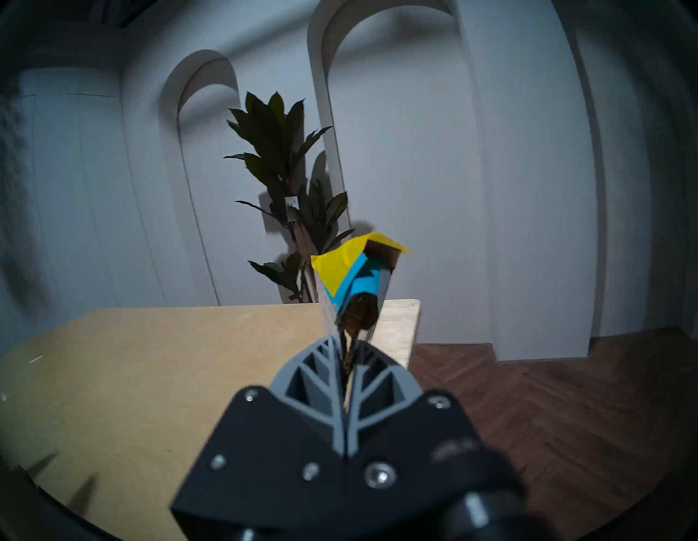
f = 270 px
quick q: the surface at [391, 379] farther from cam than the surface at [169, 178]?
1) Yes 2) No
2
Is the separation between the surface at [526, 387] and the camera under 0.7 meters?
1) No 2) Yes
1
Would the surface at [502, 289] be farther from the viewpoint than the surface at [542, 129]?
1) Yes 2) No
1
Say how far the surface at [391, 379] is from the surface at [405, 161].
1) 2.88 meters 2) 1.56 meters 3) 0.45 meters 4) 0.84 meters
2
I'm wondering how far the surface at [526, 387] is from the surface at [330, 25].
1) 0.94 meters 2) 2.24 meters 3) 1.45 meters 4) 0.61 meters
2
